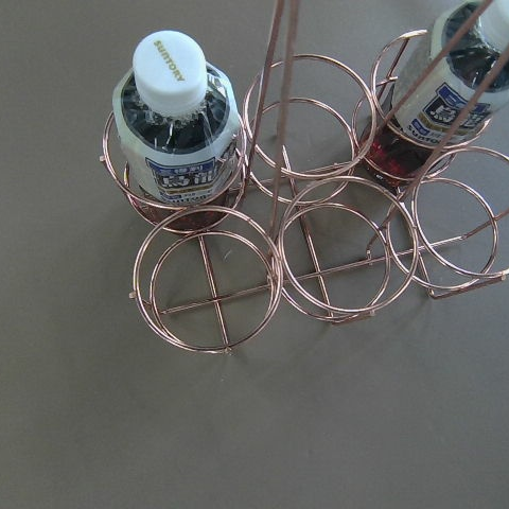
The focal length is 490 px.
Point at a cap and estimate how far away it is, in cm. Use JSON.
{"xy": [169, 60], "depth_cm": 20.2}
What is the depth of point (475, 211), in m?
0.438
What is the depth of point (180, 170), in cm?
24.5
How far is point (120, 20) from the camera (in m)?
0.442
